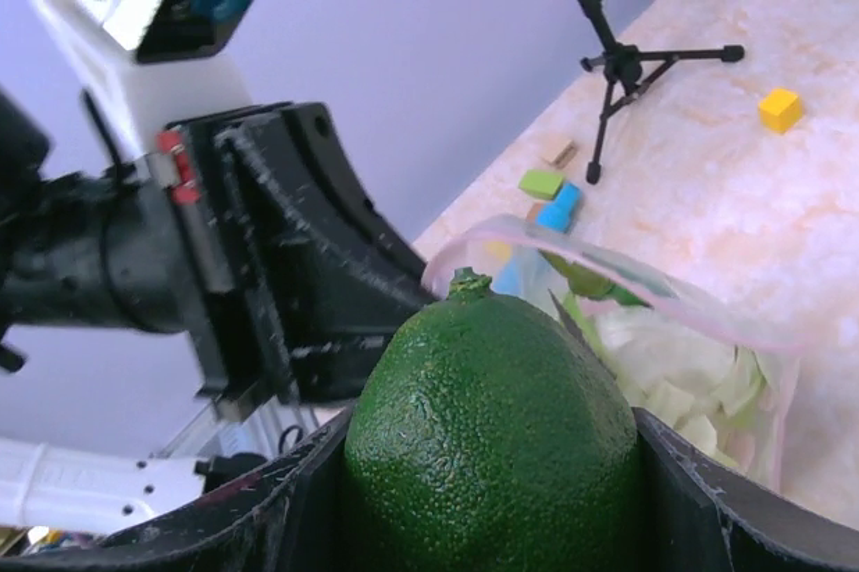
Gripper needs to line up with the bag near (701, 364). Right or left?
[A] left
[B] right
B
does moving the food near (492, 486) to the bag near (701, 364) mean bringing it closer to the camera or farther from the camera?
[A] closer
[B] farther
B
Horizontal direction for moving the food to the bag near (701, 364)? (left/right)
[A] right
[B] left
A
